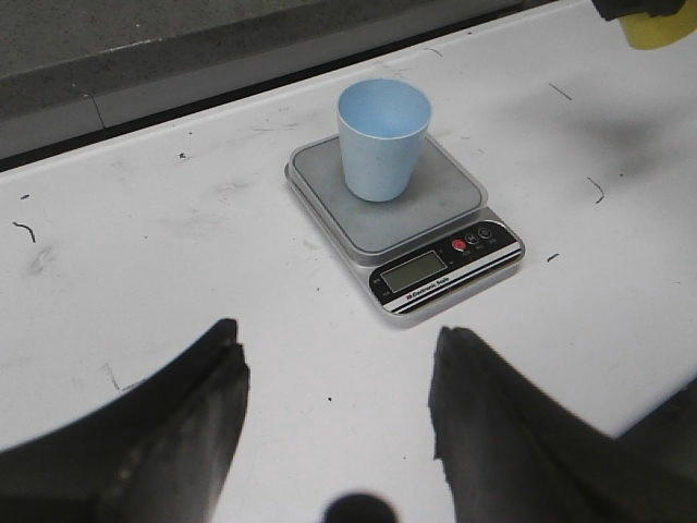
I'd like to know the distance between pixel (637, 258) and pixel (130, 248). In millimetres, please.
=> Estimated: 455 mm.
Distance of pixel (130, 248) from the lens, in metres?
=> 0.472 m from the camera.
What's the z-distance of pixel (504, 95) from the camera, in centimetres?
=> Estimated at 64.4 cm.
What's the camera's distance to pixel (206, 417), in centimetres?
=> It's 9.1 cm away.
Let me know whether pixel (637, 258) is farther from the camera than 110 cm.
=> no
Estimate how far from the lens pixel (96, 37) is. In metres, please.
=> 0.509 m from the camera.
